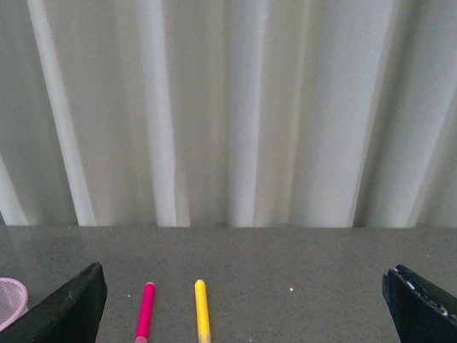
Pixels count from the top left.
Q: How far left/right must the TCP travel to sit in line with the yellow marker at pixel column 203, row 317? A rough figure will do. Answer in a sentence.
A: The lateral move that lines the hand up with the yellow marker at pixel column 203, row 317 is 2 centimeters left.
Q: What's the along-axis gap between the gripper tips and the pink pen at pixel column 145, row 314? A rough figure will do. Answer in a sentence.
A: The fingertips would draw even with the pink pen at pixel column 145, row 314 after a forward move of 24 centimeters.
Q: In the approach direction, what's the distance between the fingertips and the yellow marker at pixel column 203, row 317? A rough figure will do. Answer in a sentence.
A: In the pointing direction, the distance still to close between the jaws and the yellow marker at pixel column 203, row 317 is 24 centimeters.
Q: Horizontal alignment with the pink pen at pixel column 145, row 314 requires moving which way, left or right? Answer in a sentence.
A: Aligning the TCP with the pink pen at pixel column 145, row 314 requires a shift to the left.
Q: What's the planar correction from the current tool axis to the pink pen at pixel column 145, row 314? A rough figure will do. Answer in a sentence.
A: To line the gripper up with the pink pen at pixel column 145, row 314 in its own frame, it should move 10 centimeters left and 30 centimeters down.
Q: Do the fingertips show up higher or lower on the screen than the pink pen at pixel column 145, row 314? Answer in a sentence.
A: The fingertips are higher in the image.
